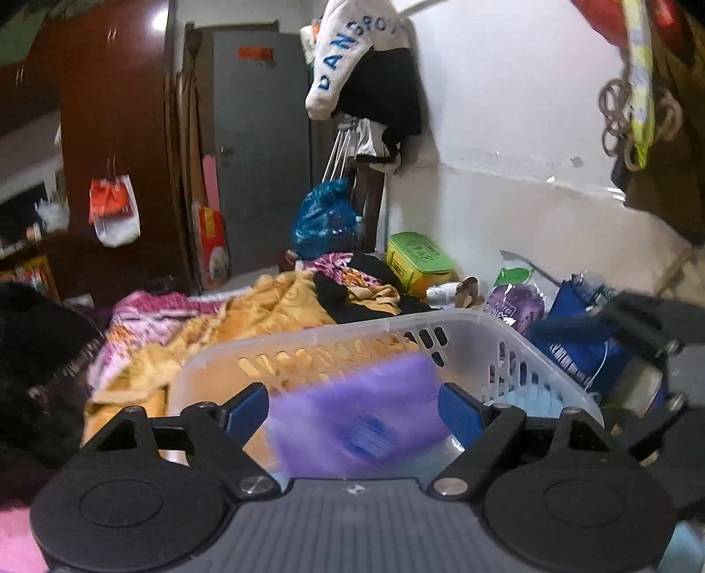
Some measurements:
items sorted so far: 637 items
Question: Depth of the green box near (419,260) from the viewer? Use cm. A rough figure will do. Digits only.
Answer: 116

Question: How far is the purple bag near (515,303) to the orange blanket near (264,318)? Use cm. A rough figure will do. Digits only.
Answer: 77

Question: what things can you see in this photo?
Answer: there's a plastic basket with a purple item in it, a pile of cloths, some bags, a door, hanging clothes and a black gripper.

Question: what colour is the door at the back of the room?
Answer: the door at the back is grey.

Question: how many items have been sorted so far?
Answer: 637 items

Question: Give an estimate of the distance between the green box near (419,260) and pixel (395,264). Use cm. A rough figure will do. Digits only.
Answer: 10

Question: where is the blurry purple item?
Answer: it's in the white plastic basket, between the gripper's fingers.

